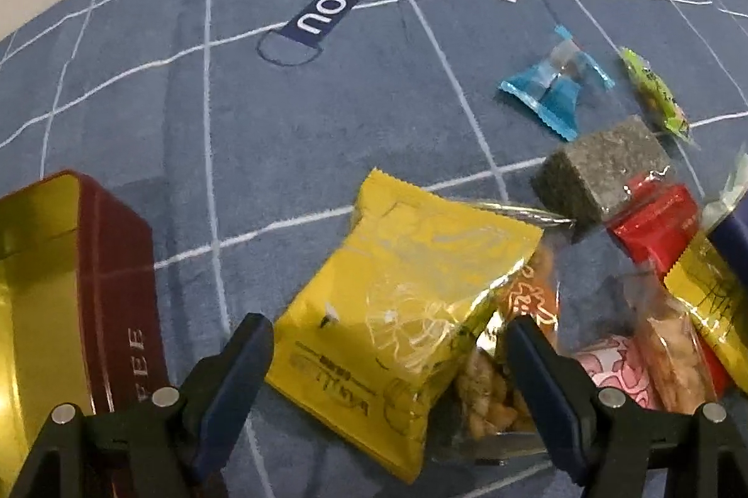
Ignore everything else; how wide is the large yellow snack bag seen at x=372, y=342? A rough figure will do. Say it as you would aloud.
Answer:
two inches
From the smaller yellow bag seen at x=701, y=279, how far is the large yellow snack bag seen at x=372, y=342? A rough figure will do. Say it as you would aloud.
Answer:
six inches
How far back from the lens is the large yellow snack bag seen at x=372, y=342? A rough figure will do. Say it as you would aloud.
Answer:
four inches
